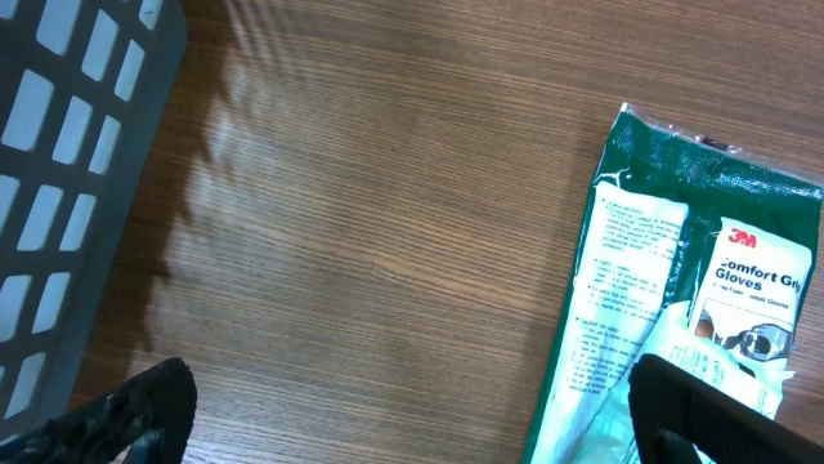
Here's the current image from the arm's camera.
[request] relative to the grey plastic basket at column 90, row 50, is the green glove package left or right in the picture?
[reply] right
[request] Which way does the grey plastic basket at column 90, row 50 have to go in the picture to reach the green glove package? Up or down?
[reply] down
